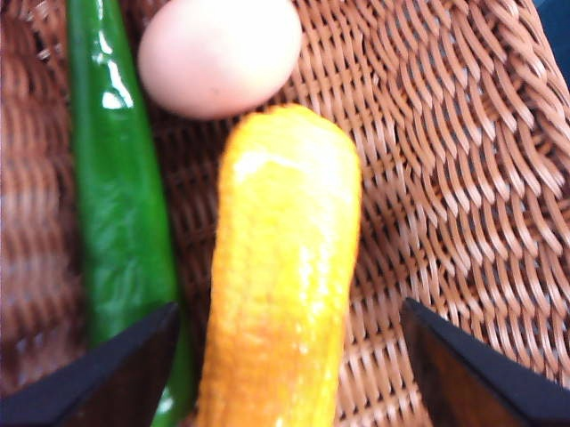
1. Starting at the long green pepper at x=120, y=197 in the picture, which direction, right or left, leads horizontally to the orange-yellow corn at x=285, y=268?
right
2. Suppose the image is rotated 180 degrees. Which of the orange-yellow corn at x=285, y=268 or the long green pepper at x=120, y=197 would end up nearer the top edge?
the orange-yellow corn
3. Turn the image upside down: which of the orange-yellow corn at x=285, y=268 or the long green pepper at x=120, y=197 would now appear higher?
the orange-yellow corn
